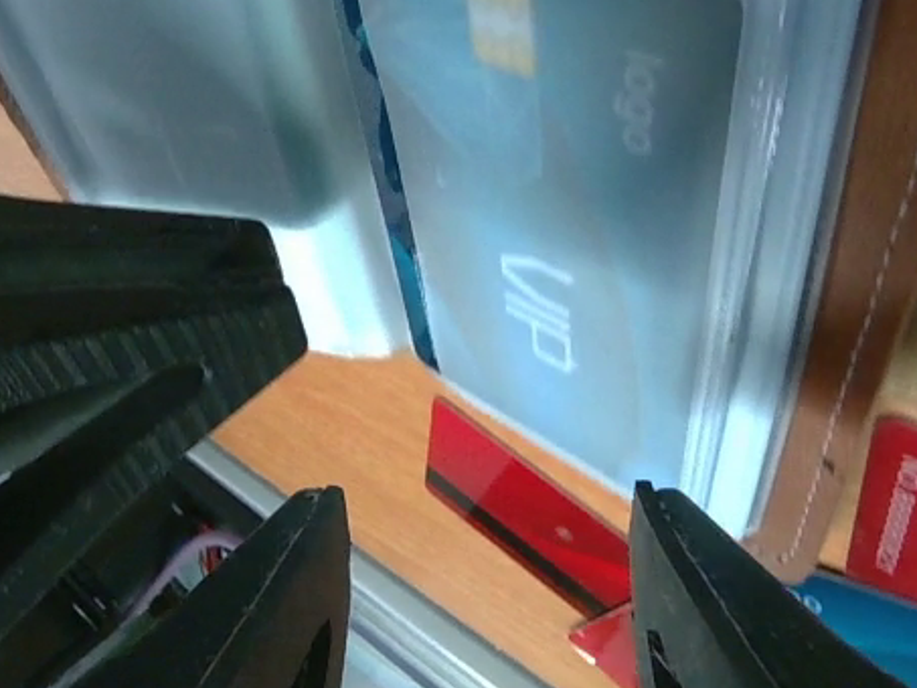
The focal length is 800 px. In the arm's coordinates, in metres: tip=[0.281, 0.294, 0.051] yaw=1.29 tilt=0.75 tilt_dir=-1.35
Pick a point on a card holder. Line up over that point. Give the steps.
Card holder: at (677, 308)
Where the gripper would land: (620, 377)
Offset right in the picture ≈ 0.005 m
Offset up in the picture ≈ 0.018 m
Picture right, in the arm's axes = (cos(yaw), sin(yaw)) = (cos(1.29), sin(1.29)) = (0.277, 0.961)
Picture up, in the arm's axes = (-sin(yaw), cos(yaw)) = (-0.961, 0.277)
Move = offset right · picture right + offset up · picture up = 0.005 · (0.277, 0.961) + 0.018 · (-0.961, 0.277) = (-0.016, 0.010) m
Target = tip + move = (0.281, 0.294) + (-0.016, 0.010) = (0.265, 0.304) m
Distance to move = √((-0.016)² + 0.010²) = 0.019 m
Already lined up (within 0.02 m)? 0.019 < 0.02, so yes
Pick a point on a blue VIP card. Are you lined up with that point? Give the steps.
Blue VIP card: at (555, 75)
Where the gripper would land: (620, 377)
Offset right in the picture ≈ -0.014 m
Offset up in the picture ≈ 0.044 m
Picture right, in the arm's axes = (cos(yaw), sin(yaw)) = (cos(1.29), sin(1.29)) = (0.277, 0.961)
Picture up, in the arm's axes = (-sin(yaw), cos(yaw)) = (-0.961, 0.277)
Move = offset right · picture right + offset up · picture up = -0.014 · (0.277, 0.961) + 0.044 · (-0.961, 0.277) = (-0.046, -0.001) m
Target = tip + move = (0.281, 0.294) + (-0.046, -0.001) = (0.235, 0.293) m
Distance to move = √((-0.046)² + (-0.001)²) = 0.046 m
Lined up (within 0.02 m)? 0.046 ≥ 0.02, so no
